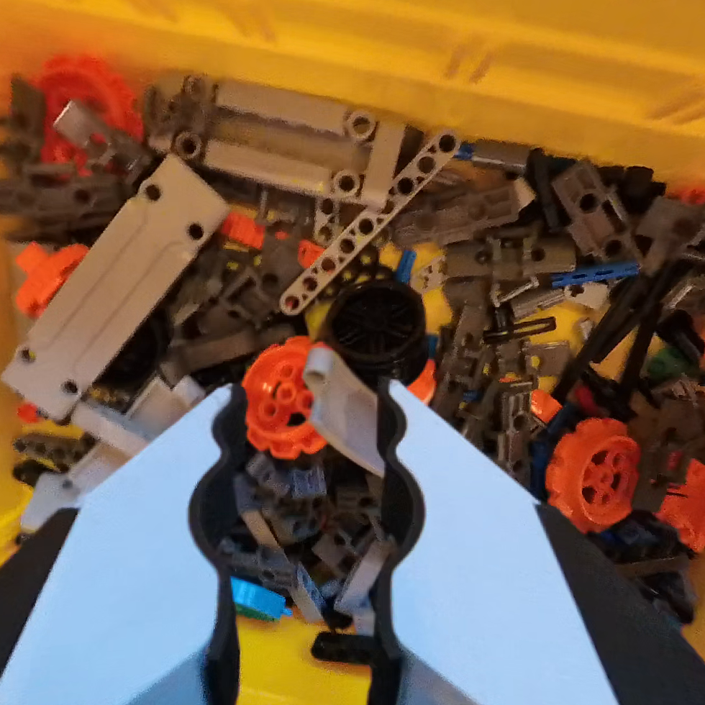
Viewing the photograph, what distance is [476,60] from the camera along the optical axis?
133 millimetres

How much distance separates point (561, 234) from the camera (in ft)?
0.623

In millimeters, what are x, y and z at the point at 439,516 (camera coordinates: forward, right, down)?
(90, 14, 27)

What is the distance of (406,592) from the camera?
75 millimetres

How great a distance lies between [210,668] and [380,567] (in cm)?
15.4

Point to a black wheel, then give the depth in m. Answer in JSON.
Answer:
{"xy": [375, 326], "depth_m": 0.179}

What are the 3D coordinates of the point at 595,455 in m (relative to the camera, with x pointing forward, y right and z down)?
(0.198, 0.082, 0.037)

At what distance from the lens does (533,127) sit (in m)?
0.167

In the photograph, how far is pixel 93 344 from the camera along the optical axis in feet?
0.588

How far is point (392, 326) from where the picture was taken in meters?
0.180

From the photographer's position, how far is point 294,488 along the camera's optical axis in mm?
187

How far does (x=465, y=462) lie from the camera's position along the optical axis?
0.339 ft

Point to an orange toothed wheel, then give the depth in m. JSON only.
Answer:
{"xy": [282, 408], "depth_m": 0.184}
